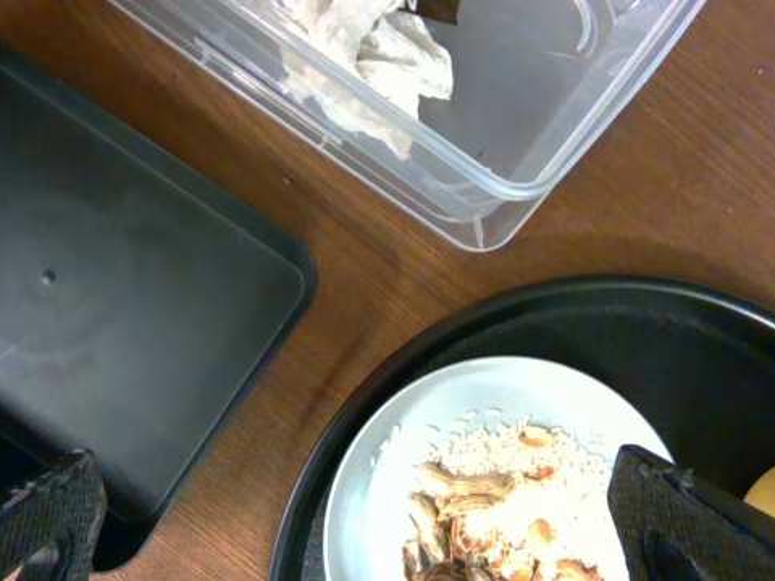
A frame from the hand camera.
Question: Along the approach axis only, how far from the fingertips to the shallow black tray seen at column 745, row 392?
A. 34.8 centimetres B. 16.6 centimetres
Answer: B. 16.6 centimetres

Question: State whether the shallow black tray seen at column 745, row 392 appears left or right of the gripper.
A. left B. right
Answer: B. right

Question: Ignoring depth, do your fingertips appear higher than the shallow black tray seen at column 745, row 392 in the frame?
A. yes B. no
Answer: B. no

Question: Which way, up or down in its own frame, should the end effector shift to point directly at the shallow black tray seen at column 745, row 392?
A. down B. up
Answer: A. down

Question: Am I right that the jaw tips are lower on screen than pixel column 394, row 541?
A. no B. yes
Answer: A. no

